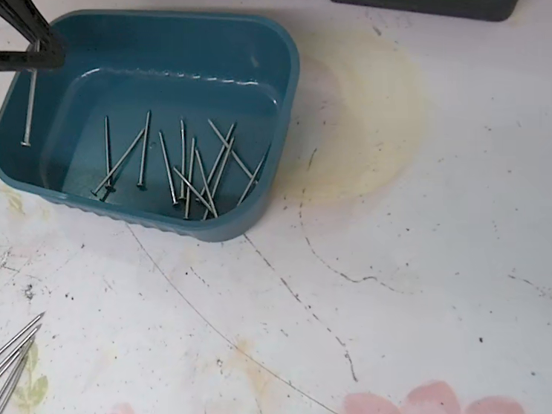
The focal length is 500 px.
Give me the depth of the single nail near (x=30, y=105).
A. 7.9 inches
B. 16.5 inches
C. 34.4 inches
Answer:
B
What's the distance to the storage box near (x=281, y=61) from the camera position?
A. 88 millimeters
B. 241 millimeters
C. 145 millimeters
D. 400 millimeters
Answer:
D
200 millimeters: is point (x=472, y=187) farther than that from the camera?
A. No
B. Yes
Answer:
B
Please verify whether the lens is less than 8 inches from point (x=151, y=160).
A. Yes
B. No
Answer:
B
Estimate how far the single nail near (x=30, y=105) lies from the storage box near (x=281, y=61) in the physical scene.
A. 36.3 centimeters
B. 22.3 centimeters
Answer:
B
